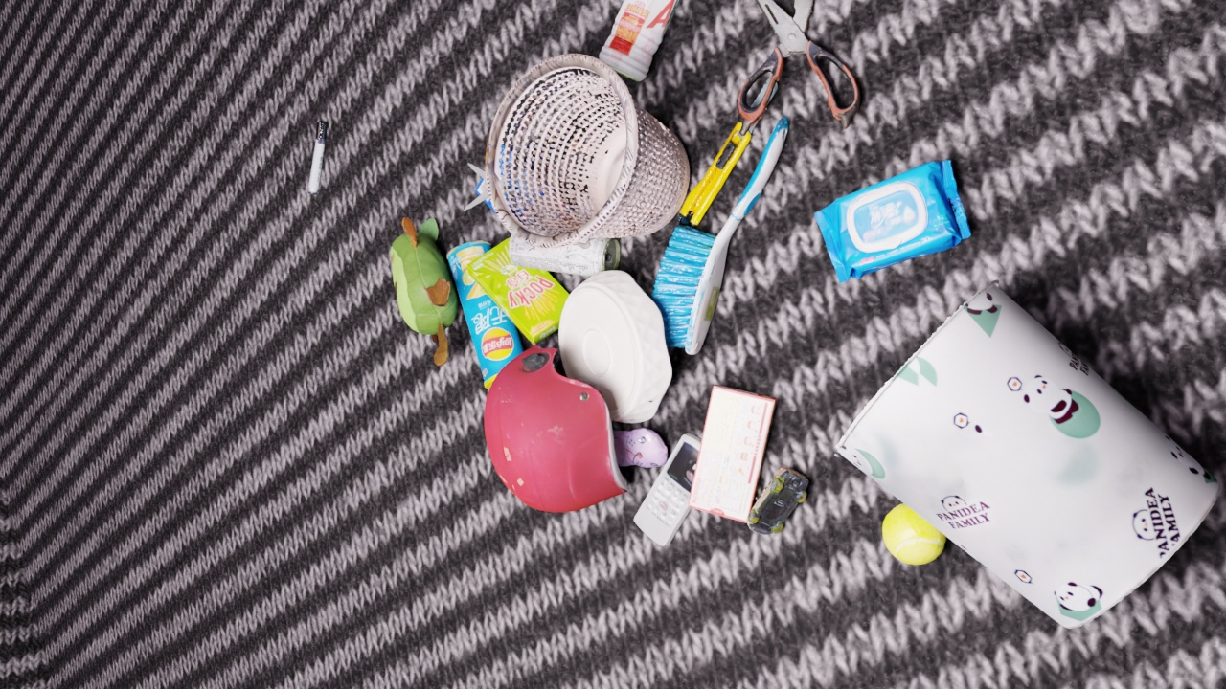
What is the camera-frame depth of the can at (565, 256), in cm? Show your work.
Edges: (509, 255), (620, 258)
True size parallel to the image plane ≈ 15.2 cm
Size in pixels = √((620 - 509)² + (258 - 255)²) = 111 px
Focal length ≈ 880 px
Depth = focal length × true size / size in pixels = 880 × 15.2 / 111 = 120.5 cm
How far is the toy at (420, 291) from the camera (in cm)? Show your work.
Edges: (404, 217), (444, 363)
True size parallel to the image plane ≈ 22.9 cm
Size in pixels = √((444 - 404)² + (363 - 217)²) = 151 px
Depth = focal length × true size / size in pixels = 880 × 22.9 / 151 = 133.5 cm
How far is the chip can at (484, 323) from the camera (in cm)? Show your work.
Edges: (465, 242), (502, 368)
True size parallel to the image plane ≈ 19.4 cm
Size in pixels = √((502 - 465)² + (368 - 242)²) = 131 px
Depth = focal length × true size / size in pixels = 880 × 19.4 / 131 = 130.3 cm
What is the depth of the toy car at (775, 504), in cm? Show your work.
Edges: (801, 473), (756, 532)
True size parallel to the image plane ≈ 8.8 cm
Size in pixels = √((801 - 756)² + (532 - 473)²) = 74 px
Depth = focal length × true size / size in pixels = 880 × 8.8 / 74 = 104.6 cm
